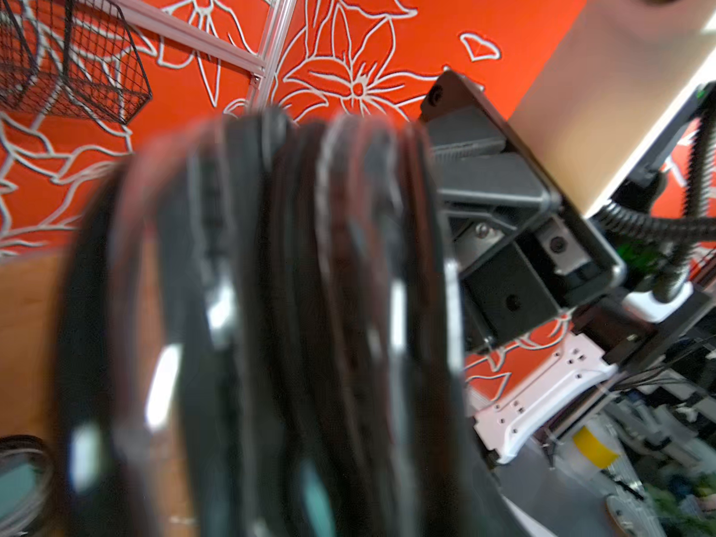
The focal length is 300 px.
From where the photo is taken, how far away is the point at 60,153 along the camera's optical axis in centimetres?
51.7

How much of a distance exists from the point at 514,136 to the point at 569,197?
1.17 inches

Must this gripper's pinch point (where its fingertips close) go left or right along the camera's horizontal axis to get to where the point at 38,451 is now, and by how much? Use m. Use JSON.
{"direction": "left", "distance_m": 0.318}

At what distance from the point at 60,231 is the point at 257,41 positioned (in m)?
0.540

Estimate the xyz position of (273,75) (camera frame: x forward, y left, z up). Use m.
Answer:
(0.750, 0.208, 0.449)

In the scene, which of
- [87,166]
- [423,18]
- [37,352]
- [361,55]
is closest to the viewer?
[37,352]

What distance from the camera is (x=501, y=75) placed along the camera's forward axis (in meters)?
0.570

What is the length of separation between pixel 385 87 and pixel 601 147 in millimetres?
663

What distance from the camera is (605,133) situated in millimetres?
93

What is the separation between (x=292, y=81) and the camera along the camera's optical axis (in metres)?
0.742

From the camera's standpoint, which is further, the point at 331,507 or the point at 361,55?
the point at 361,55

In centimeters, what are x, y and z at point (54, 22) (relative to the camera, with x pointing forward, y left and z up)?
(41.6, 40.0, 30.6)

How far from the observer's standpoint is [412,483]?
0.058m

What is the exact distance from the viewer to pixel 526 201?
0.090 m

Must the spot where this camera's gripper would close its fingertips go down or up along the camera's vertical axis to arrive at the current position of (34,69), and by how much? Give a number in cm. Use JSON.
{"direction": "up", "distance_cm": 29.3}

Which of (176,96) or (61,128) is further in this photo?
(176,96)

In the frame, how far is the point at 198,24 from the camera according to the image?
574 mm

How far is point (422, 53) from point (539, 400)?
644mm

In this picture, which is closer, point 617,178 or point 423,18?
point 617,178

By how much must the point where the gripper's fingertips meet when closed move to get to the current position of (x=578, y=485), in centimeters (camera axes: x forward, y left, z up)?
(55.5, -48.6, -40.5)

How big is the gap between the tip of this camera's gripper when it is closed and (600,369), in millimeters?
426

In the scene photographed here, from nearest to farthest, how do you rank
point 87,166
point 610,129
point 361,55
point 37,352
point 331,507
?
point 331,507 → point 610,129 → point 37,352 → point 87,166 → point 361,55

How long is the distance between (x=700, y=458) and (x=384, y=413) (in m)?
1.565

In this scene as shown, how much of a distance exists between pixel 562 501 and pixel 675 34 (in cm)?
79.9

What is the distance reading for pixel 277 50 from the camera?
72.3 centimetres

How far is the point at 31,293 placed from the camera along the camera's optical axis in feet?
1.576

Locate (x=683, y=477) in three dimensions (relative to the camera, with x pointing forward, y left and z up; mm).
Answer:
(956, -1092, -658)
